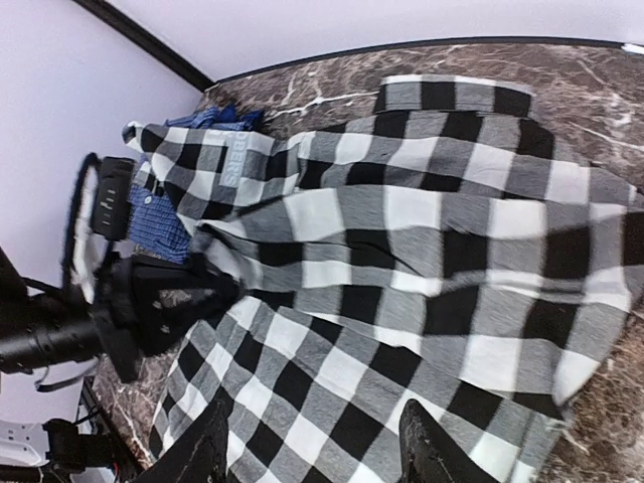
How far does the camera sit from the checked cloth at pixel (403, 262)? (in cm)

27 cm

How far does the camera sit from the point at (503, 107)? (in cm)

27 cm

How far does the camera sit from the point at (565, 286)? (in cm)

20 cm

How far does the camera sit from the point at (394, 390)? (in cm)

27 cm

How far does the camera sit from the point at (598, 377)? (in cm)

18 cm

How far does the camera sit from the point at (169, 141)? (in cm)

46 cm

Can you tell if the point at (158, 97) is more than 90 cm away from the camera? Answer yes or no.

no

